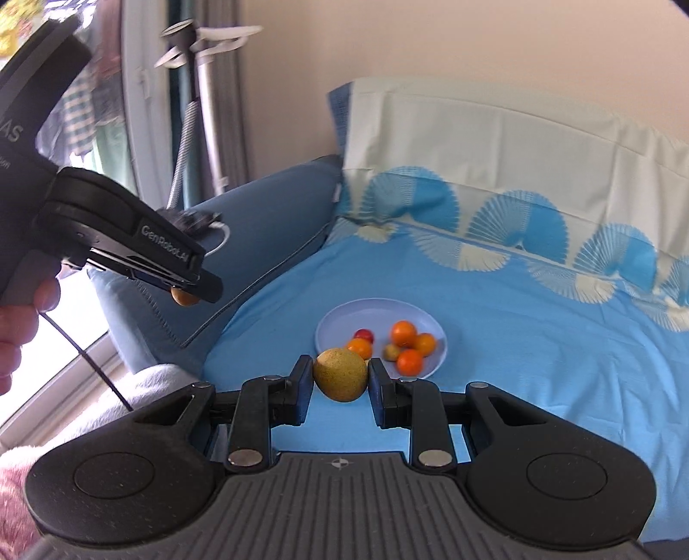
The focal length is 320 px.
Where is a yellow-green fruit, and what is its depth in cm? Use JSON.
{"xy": [340, 374], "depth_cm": 12.5}
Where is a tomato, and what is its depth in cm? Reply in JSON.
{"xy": [410, 362], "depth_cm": 42.7}
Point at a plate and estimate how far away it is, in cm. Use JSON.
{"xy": [374, 313], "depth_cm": 54.0}
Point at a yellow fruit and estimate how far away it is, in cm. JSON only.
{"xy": [391, 353], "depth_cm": 45.1}
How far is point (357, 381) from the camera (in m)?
0.126
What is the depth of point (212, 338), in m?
0.478
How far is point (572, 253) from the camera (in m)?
0.649
